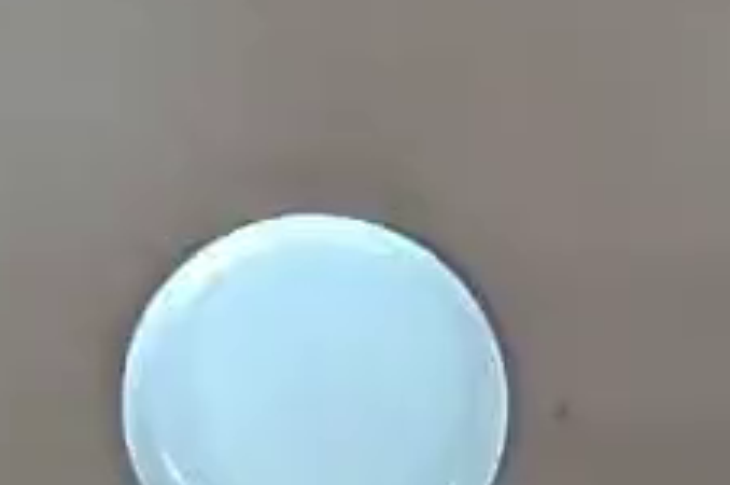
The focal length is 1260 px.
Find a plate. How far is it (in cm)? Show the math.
Pixel: (314, 370)
Opposite edges: (124, 404), (505, 404)
Apparent size = 505 - 124 = 381 px
Real size ≈ 18.4 cm
Depth = focal length × real size / apparent size = 1260 × 18.4 / 381 = 60.9 cm
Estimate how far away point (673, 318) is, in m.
0.619
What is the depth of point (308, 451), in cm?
61.4
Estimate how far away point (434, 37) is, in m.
0.607
